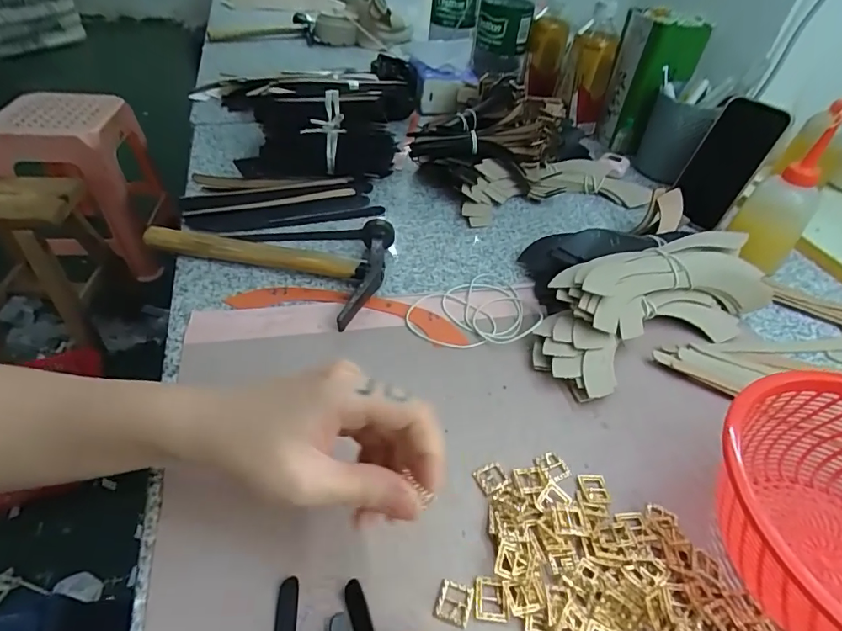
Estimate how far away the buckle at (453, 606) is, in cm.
26.7
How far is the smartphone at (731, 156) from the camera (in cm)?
55.8
